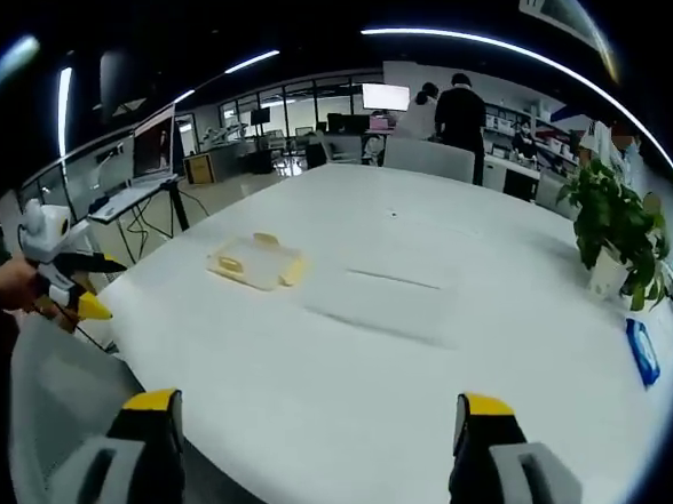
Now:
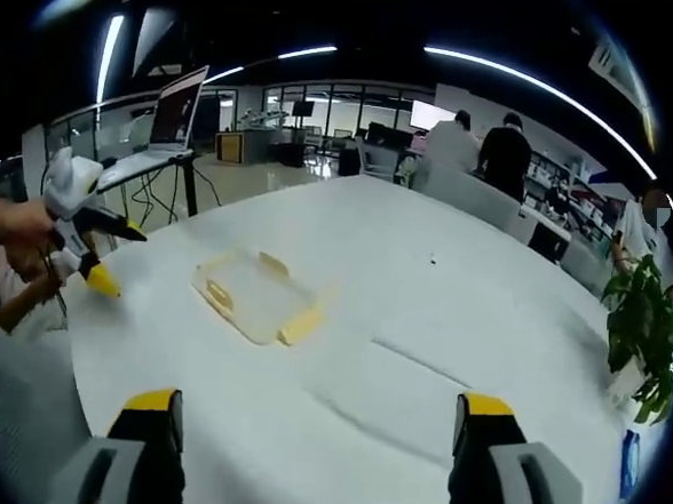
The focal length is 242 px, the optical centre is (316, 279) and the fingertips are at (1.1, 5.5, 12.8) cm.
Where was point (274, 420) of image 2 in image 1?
[287, 332]
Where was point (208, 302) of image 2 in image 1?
[222, 275]
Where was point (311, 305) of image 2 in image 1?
[299, 259]
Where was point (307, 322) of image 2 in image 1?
[300, 269]
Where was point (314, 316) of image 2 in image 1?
[303, 265]
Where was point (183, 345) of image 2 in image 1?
[210, 306]
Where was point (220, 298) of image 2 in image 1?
[232, 267]
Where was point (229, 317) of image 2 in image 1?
[241, 278]
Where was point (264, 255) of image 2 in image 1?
[258, 234]
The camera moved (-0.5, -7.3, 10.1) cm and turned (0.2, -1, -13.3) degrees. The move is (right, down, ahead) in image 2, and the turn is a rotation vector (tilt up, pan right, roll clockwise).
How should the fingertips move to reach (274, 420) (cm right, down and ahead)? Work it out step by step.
In image 1: (287, 332)
Lens distortion: too large to triangulate
Depth ≈ 19.4 cm
Right of the camera ≈ -3.9 cm
Down from the camera ≈ 13.0 cm
Offset = (right, down, depth) - fingertips = (-3.9, 13.0, 19.4) - (1.1, 5.5, 12.8) = (-5.0, 7.5, 6.6) cm
Is that point where the fingertips would close? no
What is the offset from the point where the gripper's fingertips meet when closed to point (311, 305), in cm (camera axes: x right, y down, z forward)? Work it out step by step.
In image 1: (299, 259)
Lens distortion: small
With the camera's turn undone = (299, 259) rotated by (-0.2, 1, 13.3) degrees = (308, 257)
Disparity in y = 257 - 305 = -48 px
Pixels from centre = 257 - 279 = -22 px
Depth = (focal length × move down - pixels from centre × move ahead) / disparity = (242 × (-7.3) - (-22) × 10.1) / (-48) = (-1766.6 - (-222.2)) / (-48) = -1544.4 / (-48) = 32.2 cm
Right of the camera = (x - centre x) × depth / focal length = (311 - 316) × 32.2 / 242 = -0.7 cm
Down from the camera = (y - centre y) × depth / focal length = (305 - 279) × 32.2 / 242 = 3.5 cm
Offset = (right, down, depth) - fingertips = (-0.7, 3.5, 32.2) - (1.1, 5.5, 12.8) = (-1.8, -2.0, 19.4) cm
Is that point where the fingertips would close? no
